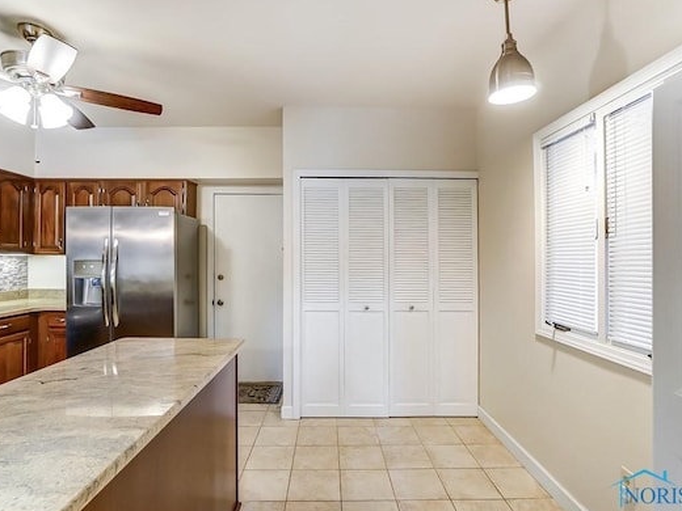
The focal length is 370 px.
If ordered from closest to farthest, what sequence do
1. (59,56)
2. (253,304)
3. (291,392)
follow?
(59,56) → (291,392) → (253,304)

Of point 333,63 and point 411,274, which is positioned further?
point 411,274

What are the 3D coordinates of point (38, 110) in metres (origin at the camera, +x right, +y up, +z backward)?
(-1.73, 0.83, -2.10)

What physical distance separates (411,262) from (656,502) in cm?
219

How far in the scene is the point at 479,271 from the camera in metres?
3.21

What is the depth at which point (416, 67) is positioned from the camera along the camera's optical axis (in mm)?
2557

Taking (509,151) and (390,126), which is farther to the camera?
(390,126)

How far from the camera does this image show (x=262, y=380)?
13.4 feet

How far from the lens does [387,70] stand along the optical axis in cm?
259

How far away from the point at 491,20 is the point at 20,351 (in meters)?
4.32

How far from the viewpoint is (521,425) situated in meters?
2.51

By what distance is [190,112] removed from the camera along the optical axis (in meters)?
3.36

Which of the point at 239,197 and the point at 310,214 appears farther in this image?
the point at 239,197

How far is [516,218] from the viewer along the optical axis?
8.43 ft

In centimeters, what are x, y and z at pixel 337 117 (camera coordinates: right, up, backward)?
(-3, 122, -326)

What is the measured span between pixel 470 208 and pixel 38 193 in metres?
4.17

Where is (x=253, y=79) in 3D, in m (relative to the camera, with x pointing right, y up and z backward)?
(-0.65, 1.31, -2.74)

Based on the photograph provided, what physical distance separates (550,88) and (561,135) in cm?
34

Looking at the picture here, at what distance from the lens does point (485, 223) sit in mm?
3085

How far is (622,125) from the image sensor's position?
1628 mm

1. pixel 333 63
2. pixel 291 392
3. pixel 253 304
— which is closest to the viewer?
pixel 333 63

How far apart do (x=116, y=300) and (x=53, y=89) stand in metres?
1.77

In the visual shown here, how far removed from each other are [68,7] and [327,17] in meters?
1.34
